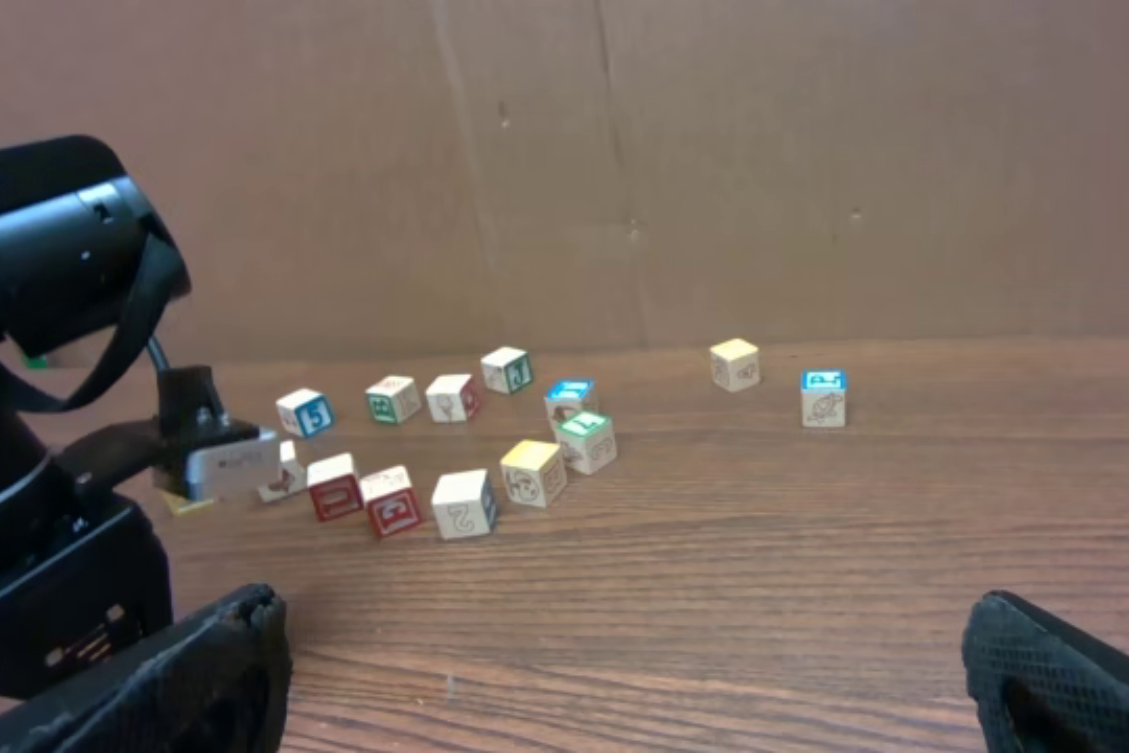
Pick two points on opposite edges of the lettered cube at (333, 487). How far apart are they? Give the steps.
True size ≈ 4.0 cm
Endpoints: (326, 458), (341, 514)
Apparent size = √((341 - 326)² + (514 - 458)²) = 58 px
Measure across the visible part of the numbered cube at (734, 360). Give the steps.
True size ≈ 4.1 cm
Endpoints: (733, 339), (737, 389)
Apparent size = √((737 - 733)² + (389 - 339)²) = 50 px
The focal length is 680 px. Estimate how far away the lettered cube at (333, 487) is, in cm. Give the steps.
Distance from the camera = focal length × true size / apparent size = 680 × 4.0 / 58 = 46.9 cm
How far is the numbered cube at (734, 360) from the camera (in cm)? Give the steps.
Distance from the camera = focal length × true size / apparent size = 680 × 4.1 / 50 = 55.8 cm
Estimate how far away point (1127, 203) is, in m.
0.520
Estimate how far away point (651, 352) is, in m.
0.644
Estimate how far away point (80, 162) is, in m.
0.242
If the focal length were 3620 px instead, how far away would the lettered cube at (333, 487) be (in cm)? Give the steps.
Distance from the camera = focal length × true size / apparent size = 3620 × 4.0 / 58 = 249.7 cm
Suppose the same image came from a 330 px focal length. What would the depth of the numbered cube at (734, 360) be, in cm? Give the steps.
Distance from the camera = focal length × true size / apparent size = 330 × 4.1 / 50 = 27.1 cm
